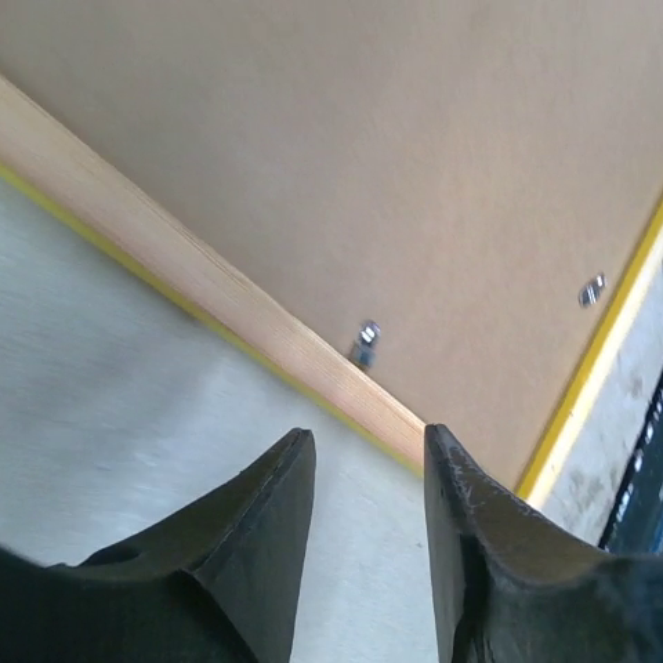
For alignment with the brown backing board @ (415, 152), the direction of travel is right.
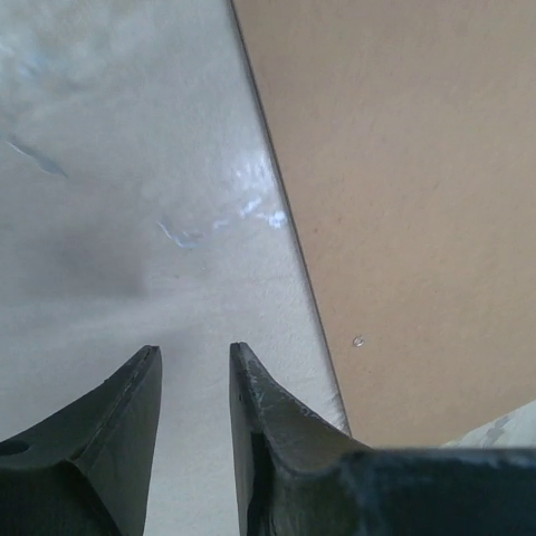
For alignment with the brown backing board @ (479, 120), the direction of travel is right.
